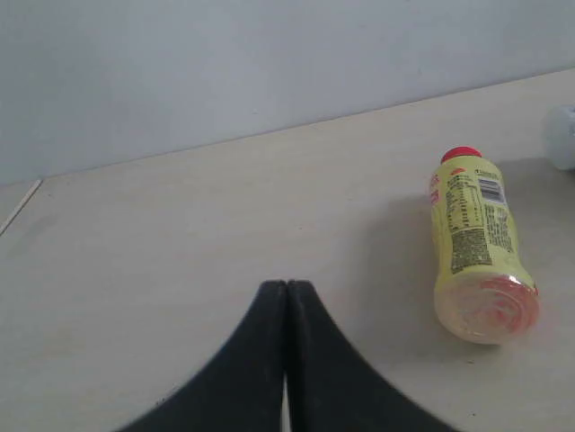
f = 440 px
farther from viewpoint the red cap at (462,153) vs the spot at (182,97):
The spot at (182,97).
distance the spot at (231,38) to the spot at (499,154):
36.2 cm.
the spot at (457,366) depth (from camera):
29.8 cm.
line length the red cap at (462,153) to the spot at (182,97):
39.1 cm.
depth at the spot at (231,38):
58.6 cm.
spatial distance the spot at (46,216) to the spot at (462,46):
61.7 cm.
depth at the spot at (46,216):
60.1 cm.
